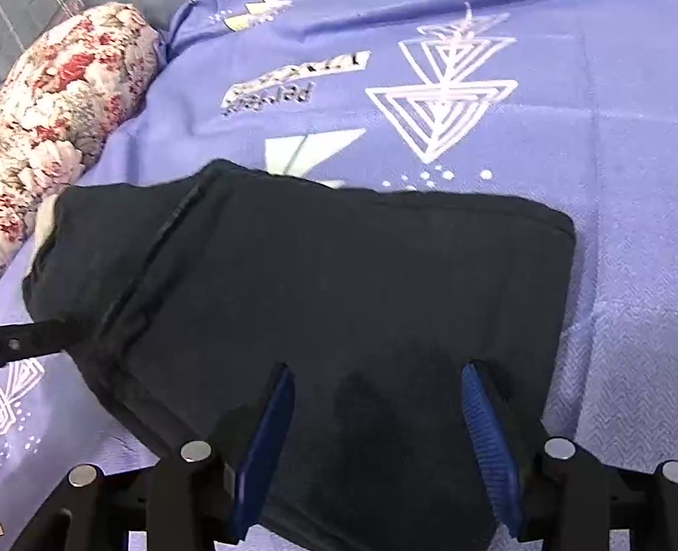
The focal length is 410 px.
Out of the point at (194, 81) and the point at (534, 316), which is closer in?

the point at (534, 316)

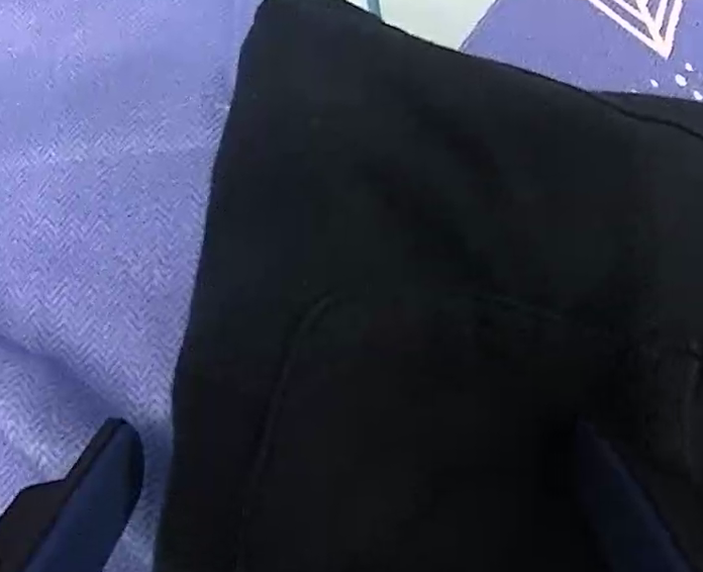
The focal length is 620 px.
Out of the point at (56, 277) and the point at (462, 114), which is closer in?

the point at (462, 114)

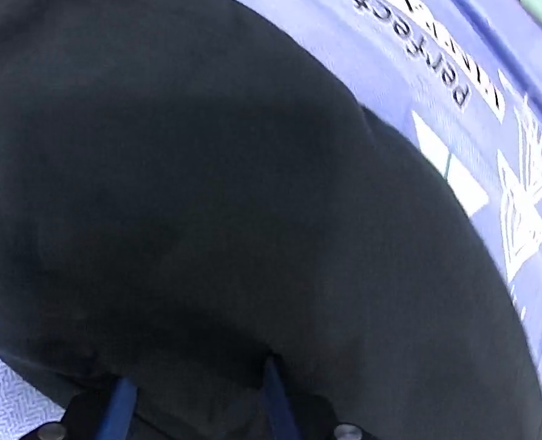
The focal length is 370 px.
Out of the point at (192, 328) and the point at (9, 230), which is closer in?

the point at (9, 230)

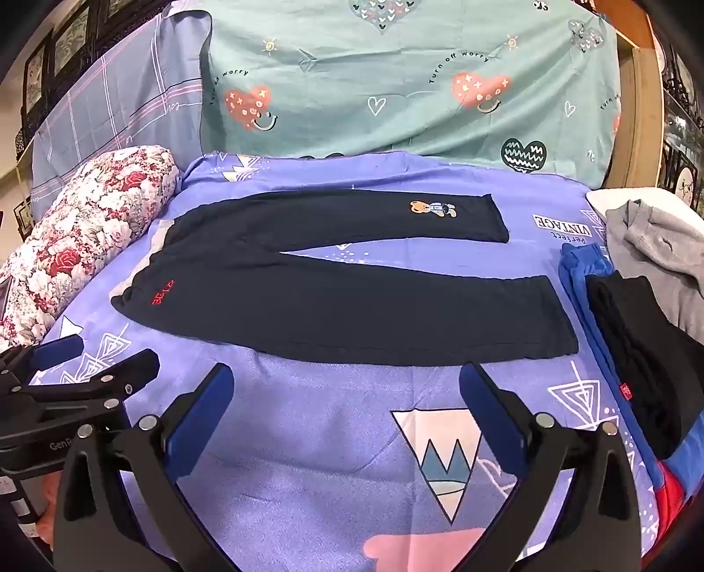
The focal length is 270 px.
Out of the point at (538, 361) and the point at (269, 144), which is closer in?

the point at (538, 361)

